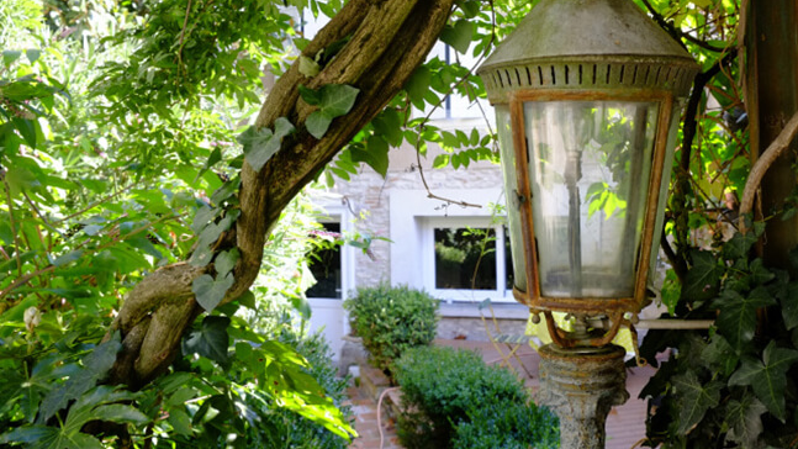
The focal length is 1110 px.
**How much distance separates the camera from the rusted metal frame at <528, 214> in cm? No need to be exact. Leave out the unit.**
219

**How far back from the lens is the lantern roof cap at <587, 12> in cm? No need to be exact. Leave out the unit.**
215

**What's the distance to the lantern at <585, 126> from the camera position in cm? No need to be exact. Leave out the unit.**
214

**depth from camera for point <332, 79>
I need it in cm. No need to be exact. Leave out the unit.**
239

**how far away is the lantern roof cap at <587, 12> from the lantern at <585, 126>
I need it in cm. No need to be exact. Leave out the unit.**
22

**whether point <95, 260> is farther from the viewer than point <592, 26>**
Yes

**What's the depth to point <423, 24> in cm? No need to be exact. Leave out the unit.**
242

